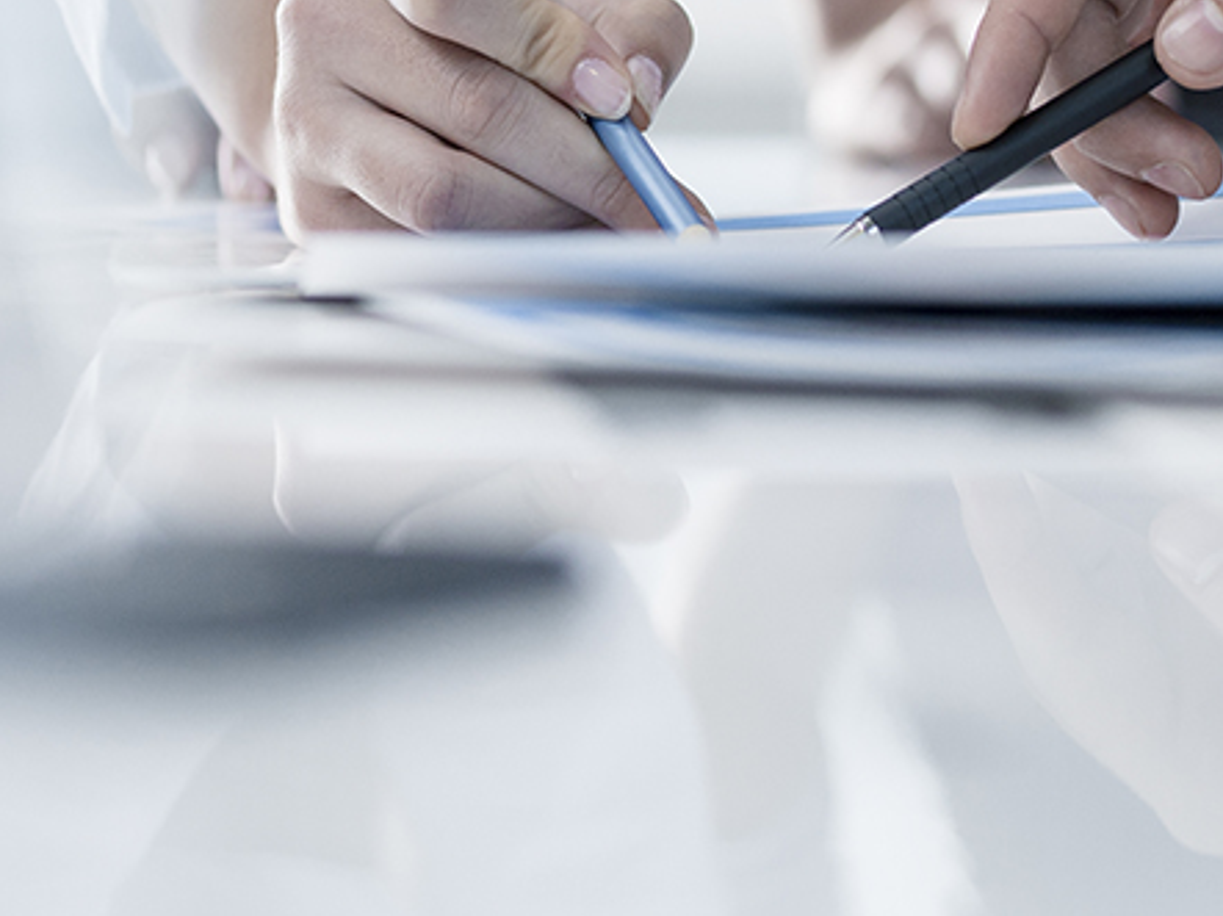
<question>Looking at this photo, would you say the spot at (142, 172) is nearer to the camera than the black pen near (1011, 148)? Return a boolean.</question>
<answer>False</answer>
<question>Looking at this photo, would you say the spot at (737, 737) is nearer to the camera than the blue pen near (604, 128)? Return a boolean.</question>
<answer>True</answer>
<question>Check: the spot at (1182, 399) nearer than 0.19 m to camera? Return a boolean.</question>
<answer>False</answer>
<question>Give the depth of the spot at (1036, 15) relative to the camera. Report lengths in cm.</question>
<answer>43.9</answer>
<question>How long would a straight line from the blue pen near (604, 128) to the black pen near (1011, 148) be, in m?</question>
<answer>0.089</answer>
